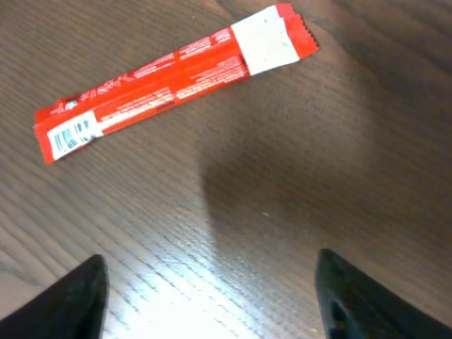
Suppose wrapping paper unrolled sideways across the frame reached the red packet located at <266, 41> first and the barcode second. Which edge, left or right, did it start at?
right
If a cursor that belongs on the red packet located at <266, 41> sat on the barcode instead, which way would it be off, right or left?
left
